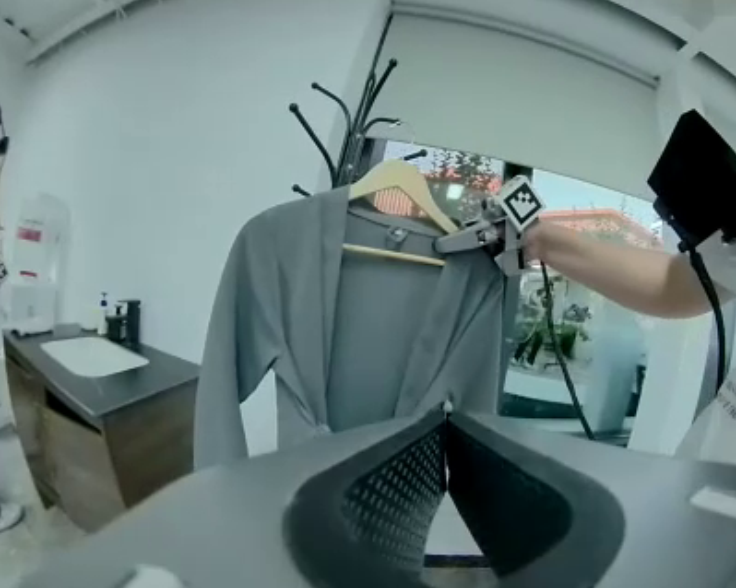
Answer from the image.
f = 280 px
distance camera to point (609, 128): 81.6cm
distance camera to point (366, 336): 46.2cm
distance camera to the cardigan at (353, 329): 46.1cm
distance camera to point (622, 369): 103.6cm
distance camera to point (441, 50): 96.7cm
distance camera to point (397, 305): 46.0cm
